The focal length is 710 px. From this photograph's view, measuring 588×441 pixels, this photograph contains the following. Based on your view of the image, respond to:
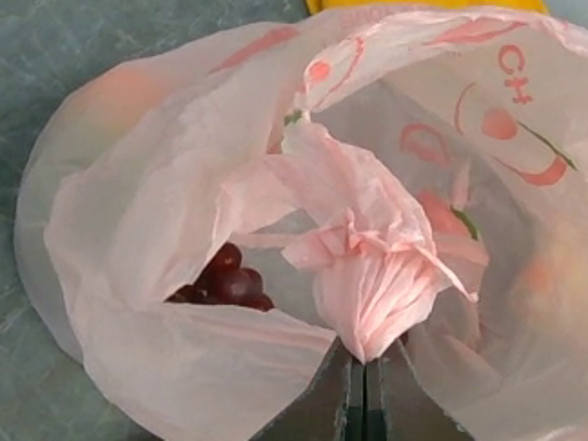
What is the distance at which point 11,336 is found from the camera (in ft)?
1.219

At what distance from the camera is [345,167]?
0.148 m

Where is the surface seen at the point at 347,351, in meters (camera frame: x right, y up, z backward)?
(0.010, -0.024, -0.132)

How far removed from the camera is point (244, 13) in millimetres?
487

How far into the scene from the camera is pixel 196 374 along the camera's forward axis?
182 mm

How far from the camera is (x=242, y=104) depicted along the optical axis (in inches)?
7.54

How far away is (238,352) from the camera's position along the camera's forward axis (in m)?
0.177

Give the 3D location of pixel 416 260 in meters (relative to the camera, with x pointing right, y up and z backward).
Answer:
(0.024, -0.008, -0.136)

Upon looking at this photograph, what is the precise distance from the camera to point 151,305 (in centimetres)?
18.9

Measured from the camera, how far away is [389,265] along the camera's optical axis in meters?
0.134

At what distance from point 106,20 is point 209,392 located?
1.039ft

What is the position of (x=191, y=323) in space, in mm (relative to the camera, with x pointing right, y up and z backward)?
(-26, -27, -185)

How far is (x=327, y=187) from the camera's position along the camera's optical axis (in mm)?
149

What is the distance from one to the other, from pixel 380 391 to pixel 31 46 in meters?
0.363
